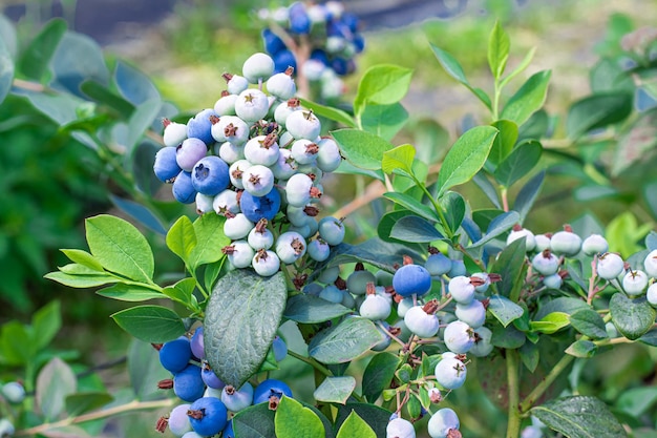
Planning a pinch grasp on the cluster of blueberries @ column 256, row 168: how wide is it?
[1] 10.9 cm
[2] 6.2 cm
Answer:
[2]
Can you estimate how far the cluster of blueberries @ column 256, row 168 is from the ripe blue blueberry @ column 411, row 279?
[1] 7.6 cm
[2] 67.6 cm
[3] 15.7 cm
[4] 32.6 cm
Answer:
[1]
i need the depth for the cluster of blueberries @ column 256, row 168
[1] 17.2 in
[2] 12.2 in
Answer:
[1]
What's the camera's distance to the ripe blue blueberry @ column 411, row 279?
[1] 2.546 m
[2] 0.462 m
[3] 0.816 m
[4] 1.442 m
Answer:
[2]
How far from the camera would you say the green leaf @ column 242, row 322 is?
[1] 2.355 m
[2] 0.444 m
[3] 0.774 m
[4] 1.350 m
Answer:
[2]
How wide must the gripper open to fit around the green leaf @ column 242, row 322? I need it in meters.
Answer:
0.027 m
